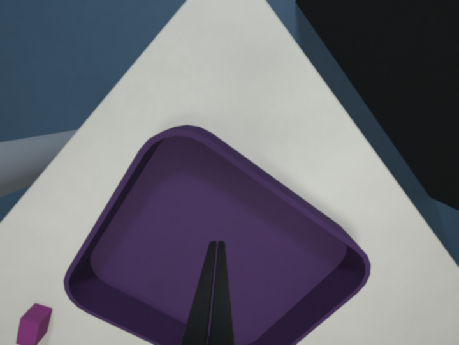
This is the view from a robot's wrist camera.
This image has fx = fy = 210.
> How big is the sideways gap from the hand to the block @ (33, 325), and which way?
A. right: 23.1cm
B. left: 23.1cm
B. left: 23.1cm
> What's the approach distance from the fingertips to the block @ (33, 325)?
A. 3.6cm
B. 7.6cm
B. 7.6cm
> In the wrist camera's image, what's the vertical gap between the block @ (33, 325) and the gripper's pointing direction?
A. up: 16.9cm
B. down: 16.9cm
B. down: 16.9cm
